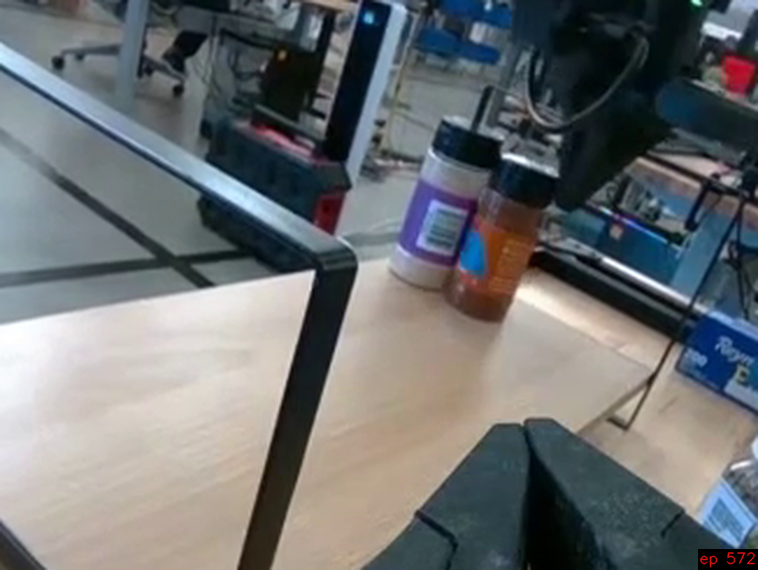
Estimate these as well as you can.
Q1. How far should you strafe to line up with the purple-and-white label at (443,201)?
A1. left 1.5 cm

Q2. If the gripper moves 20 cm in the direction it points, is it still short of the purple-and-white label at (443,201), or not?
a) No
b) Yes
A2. b)

